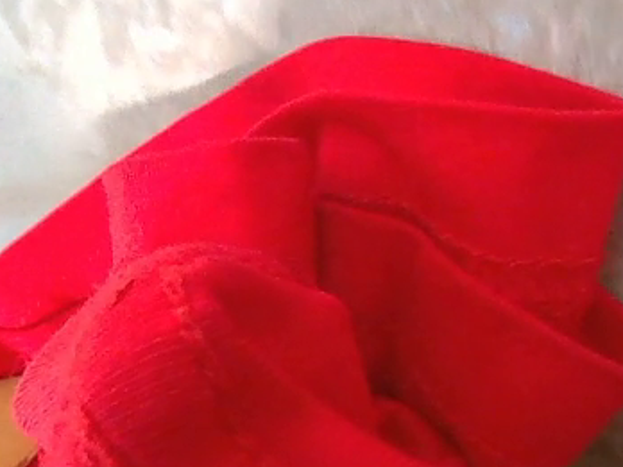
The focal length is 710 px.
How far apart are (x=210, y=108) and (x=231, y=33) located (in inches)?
0.76

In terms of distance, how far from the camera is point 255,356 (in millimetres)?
64

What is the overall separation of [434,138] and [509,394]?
30 mm

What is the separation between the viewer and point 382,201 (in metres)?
0.086

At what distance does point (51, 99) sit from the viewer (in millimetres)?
207

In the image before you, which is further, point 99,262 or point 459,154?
point 99,262

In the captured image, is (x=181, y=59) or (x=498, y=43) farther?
(x=181, y=59)

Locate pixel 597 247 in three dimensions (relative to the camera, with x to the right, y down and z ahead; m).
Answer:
(0.030, 0.002, 0.073)

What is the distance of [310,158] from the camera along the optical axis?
84 millimetres

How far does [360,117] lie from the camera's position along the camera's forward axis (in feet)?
0.283

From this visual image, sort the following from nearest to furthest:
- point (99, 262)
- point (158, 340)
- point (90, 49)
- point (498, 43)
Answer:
point (158, 340) < point (498, 43) < point (99, 262) < point (90, 49)

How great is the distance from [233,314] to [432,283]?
0.088 feet

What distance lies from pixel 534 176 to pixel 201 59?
0.267ft

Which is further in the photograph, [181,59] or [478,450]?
[181,59]

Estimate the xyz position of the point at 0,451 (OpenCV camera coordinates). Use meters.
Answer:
(-0.075, 0.053, 0.171)

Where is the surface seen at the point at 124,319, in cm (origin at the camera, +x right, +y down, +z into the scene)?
(-1.6, 0.8, 6.2)

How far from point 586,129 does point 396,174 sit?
23 millimetres

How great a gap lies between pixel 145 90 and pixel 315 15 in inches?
2.44

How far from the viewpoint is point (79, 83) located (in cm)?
18.8

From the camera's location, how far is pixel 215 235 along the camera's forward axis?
80 millimetres

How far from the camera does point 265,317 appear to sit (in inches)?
2.69

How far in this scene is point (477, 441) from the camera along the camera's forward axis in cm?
8.0

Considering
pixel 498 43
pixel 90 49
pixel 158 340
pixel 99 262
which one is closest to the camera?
pixel 158 340
